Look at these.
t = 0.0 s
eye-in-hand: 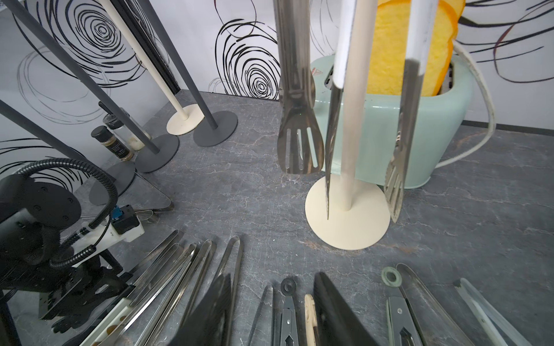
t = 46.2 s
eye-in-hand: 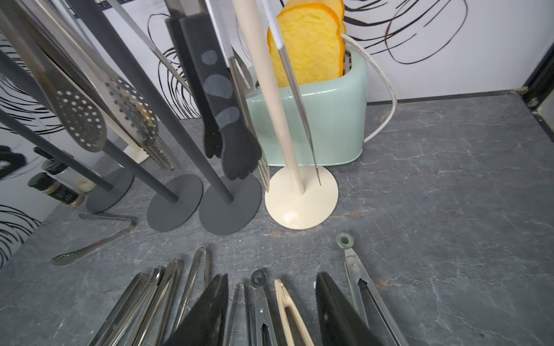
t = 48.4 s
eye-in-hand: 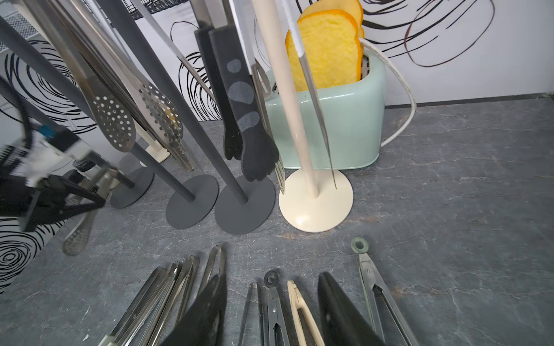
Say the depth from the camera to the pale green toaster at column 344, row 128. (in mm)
305 millimeters
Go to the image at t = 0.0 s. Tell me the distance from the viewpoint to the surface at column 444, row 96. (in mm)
217 millimeters
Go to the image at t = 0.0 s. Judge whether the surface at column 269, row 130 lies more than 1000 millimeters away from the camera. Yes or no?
no
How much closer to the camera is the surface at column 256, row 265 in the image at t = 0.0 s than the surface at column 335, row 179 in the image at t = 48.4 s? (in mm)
50 millimeters
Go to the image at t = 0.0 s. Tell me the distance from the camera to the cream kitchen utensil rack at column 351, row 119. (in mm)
193 millimeters
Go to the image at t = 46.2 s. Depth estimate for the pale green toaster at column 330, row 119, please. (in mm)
298 millimeters
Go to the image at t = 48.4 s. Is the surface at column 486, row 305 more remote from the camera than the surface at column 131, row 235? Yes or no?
no
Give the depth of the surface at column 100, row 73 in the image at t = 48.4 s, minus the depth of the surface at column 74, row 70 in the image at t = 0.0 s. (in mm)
-209 millimeters
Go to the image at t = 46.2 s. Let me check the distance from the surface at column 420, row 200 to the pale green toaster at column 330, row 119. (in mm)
188 millimeters
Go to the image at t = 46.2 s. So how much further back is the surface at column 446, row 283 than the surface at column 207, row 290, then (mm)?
162 millimeters
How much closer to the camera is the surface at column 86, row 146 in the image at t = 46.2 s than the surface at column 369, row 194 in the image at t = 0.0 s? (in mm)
152 millimeters
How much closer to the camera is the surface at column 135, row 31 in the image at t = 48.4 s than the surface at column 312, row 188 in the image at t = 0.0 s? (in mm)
184 millimeters
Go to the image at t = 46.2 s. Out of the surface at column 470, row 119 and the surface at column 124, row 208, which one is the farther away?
the surface at column 124, row 208
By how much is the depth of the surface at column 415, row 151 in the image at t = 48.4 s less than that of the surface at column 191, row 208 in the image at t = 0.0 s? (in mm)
66 millimeters
